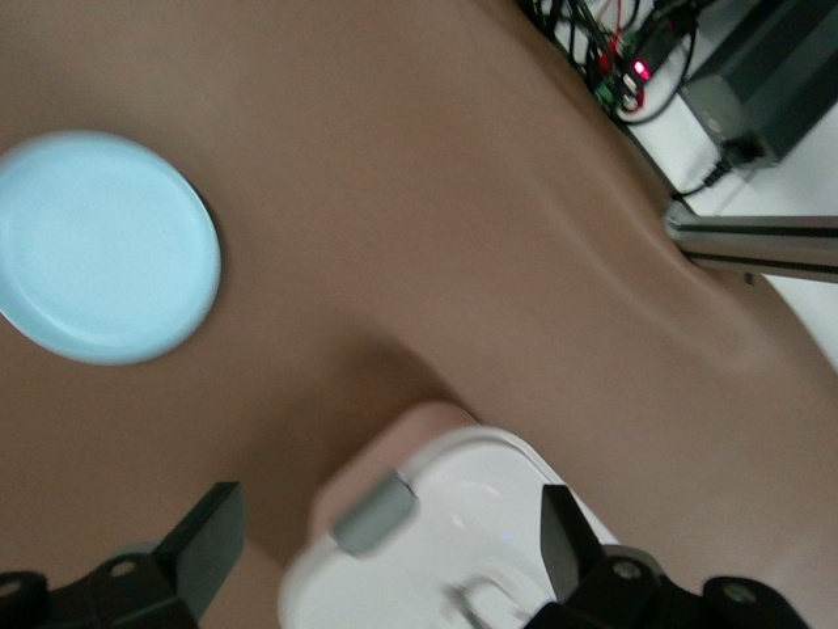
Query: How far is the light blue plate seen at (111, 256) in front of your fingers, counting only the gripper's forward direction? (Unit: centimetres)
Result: roughly 27.8 cm
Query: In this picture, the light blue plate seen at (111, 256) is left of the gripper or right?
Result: left
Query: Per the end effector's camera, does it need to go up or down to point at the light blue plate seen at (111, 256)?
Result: up
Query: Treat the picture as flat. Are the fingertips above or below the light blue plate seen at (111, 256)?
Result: below
